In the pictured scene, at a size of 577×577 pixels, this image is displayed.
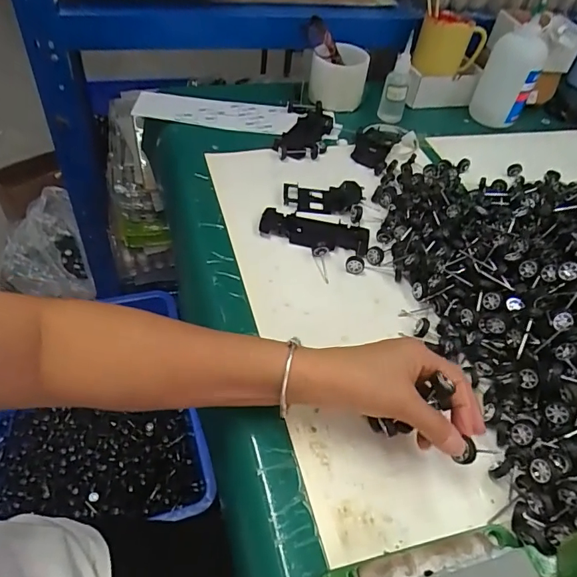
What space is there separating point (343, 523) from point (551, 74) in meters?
0.787

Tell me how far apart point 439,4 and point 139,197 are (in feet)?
2.053

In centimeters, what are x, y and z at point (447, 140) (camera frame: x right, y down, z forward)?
(24.3, -22.6, 71.8)

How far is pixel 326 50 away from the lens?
2.455ft

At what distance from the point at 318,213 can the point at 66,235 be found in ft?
3.068

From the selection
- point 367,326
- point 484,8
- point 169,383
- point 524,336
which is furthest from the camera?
point 484,8

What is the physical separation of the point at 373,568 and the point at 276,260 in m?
0.300

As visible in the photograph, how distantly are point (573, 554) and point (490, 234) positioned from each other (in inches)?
14.78

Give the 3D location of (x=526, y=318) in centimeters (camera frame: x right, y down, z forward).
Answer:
(21.4, 2.7, 42.3)

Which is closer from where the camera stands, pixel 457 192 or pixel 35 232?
pixel 457 192

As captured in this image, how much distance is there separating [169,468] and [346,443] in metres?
0.749

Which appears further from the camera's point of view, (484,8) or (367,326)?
(484,8)

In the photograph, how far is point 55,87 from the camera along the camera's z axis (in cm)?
72.5

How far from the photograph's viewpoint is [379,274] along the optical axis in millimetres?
509

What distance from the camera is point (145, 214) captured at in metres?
0.927

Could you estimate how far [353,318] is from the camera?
1.560ft

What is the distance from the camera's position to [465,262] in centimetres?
47.9

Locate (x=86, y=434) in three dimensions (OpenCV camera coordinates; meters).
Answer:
(-0.442, 0.319, 1.027)

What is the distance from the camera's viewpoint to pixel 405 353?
355 mm

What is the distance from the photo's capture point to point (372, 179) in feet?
2.048

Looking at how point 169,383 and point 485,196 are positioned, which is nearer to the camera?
point 169,383

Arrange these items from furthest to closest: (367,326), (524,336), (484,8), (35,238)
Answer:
(35,238), (484,8), (367,326), (524,336)

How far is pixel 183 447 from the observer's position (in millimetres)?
1047
